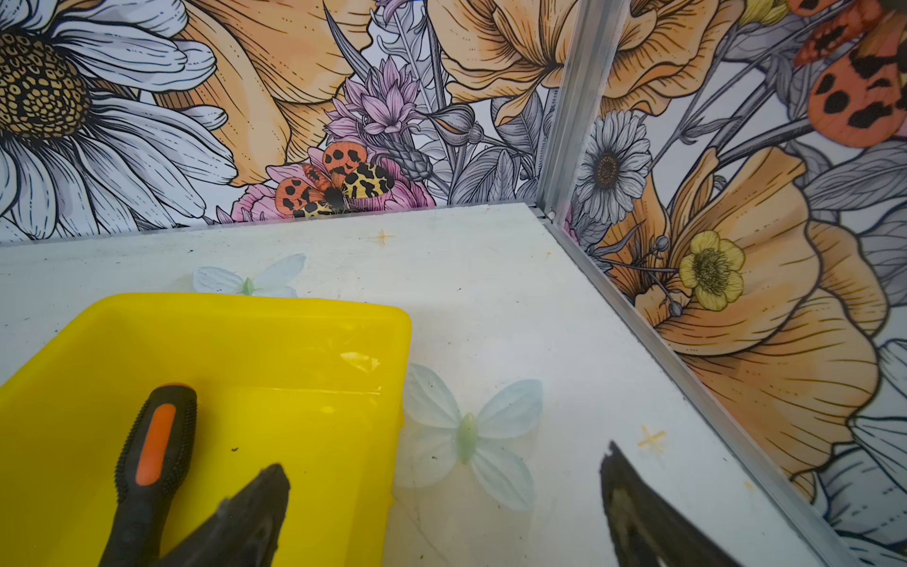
What lateral offset separates the screwdriver from the gripper's fingertips? [inches] Roughly is fine. Format: JSON Count right as positive. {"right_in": -6}
How far ahead of the fingertips, along the approach axis, is the screwdriver? [inches] Roughly is fine. Format: JSON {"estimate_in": 2}
